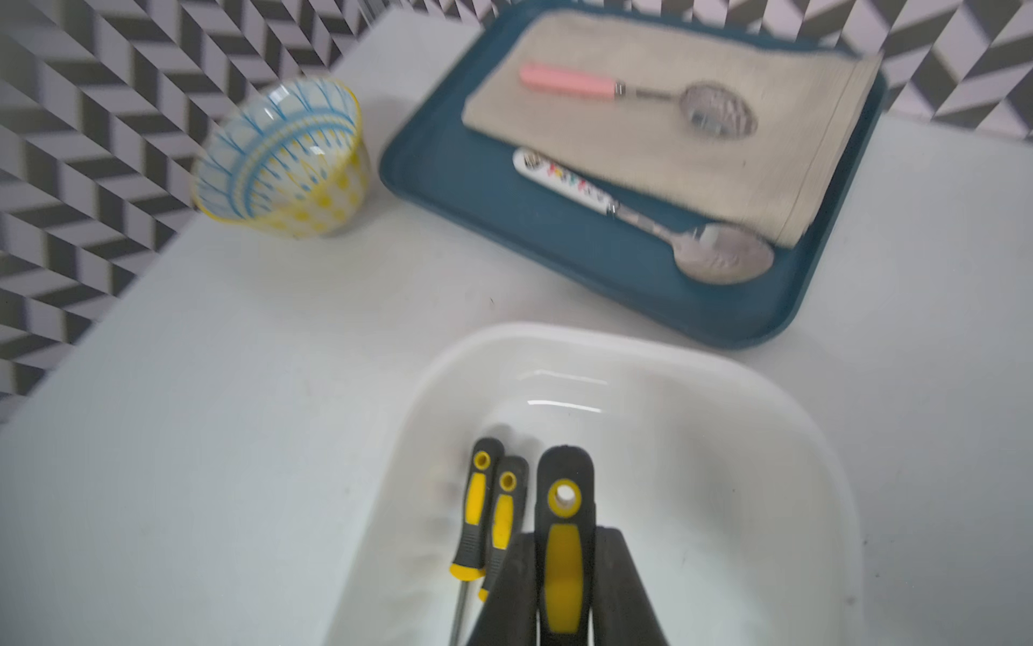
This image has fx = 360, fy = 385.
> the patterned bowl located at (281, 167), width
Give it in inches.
4.7 in
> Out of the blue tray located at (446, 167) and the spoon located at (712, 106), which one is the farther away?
the blue tray
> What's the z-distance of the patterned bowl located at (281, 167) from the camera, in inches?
11.9 in
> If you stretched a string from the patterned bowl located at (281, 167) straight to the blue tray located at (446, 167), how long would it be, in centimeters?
14.7 cm
